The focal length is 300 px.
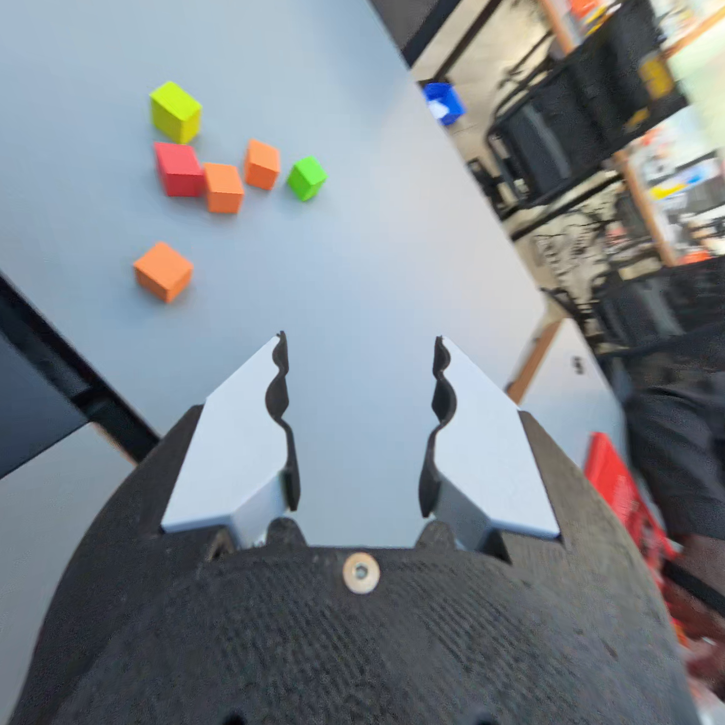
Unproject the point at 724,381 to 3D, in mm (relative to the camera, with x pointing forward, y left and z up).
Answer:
(555, -660, -35)

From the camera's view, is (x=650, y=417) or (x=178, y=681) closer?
(x=178, y=681)

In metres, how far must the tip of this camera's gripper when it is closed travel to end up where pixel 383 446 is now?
0.181

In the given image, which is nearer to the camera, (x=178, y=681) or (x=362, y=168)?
(x=178, y=681)

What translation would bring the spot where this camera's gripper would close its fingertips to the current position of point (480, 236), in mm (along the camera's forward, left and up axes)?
(340, -190, 189)

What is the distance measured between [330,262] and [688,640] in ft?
2.312

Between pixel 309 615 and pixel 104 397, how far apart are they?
0.225 m

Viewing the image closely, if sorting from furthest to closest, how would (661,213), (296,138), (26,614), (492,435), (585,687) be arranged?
(661,213) → (296,138) → (26,614) → (492,435) → (585,687)

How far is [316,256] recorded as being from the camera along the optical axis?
0.311 m

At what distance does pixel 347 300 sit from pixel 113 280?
0.192 m

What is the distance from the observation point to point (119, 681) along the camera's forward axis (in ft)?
0.129

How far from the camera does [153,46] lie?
0.872ft

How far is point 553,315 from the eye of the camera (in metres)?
2.387

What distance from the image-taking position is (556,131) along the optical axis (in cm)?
144.5

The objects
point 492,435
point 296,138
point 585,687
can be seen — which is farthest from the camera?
point 296,138

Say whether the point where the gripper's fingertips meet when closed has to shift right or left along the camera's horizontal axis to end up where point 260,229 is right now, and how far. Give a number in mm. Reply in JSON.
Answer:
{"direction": "left", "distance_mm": 95}

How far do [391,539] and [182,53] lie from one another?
1.604 feet

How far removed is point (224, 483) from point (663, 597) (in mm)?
691

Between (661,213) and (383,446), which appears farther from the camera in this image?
(661,213)

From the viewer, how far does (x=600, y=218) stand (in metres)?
3.048

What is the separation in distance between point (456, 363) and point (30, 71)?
0.351m

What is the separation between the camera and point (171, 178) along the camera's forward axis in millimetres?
229

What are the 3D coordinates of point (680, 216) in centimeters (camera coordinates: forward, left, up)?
(174.0, -182.0, 83.7)

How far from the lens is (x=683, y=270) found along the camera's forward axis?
158.6cm

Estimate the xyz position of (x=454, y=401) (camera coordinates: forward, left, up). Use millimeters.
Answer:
(93, -28, -12)

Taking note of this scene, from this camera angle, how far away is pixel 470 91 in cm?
249.8

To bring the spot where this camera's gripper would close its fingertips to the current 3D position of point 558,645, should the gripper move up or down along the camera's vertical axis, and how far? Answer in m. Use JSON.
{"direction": "down", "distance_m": 0.054}
